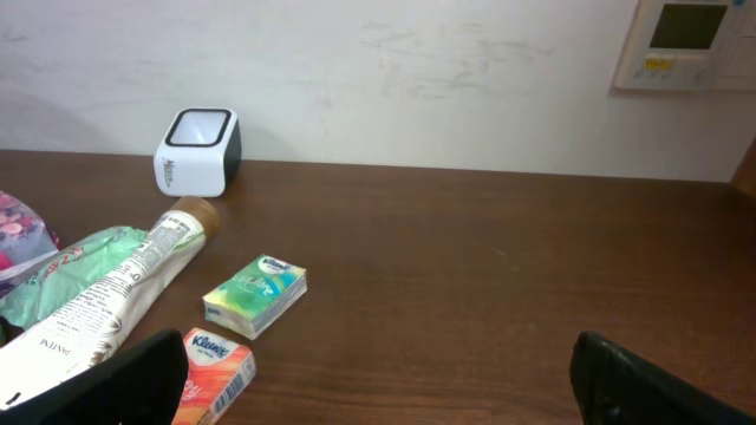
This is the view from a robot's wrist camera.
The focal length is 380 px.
Ranked by vertical place in the image, with rank 1 nearest the top edge, which of the white tube or the orange pack has the lower-numbered rank?
The white tube

Would a person facing the camera need to reach to their right to get the white tube?
Yes

A person stands in front of the camera, facing it. Which of their hands, right or left, is farther from the orange pack?
Left

In a top-bottom mirrored copy of this photo, which side shows the orange pack, left or right?
Left

